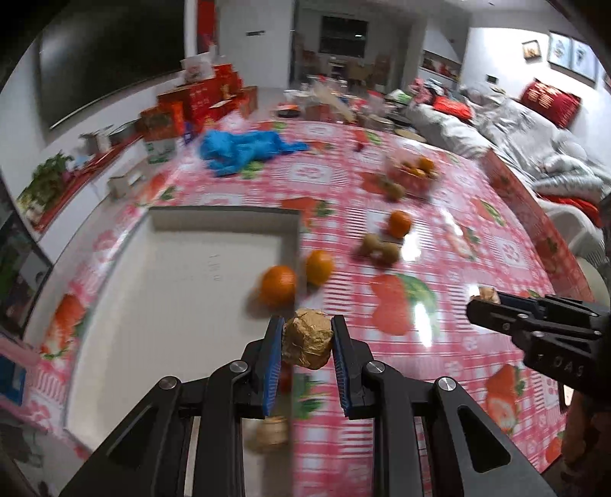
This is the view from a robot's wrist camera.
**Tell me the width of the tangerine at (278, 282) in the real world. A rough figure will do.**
3 centimetres

